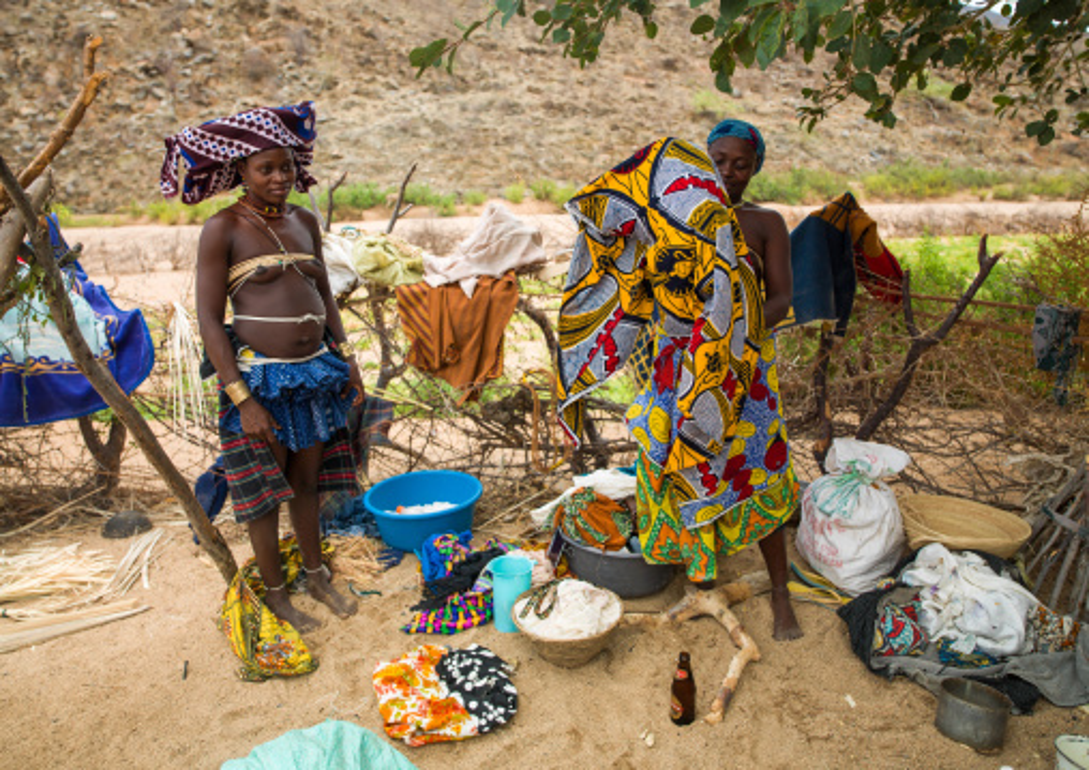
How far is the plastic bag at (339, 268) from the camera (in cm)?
349.2
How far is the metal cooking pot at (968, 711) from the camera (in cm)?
218.9
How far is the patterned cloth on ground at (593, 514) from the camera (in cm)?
295.6
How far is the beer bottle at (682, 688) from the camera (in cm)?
231.1
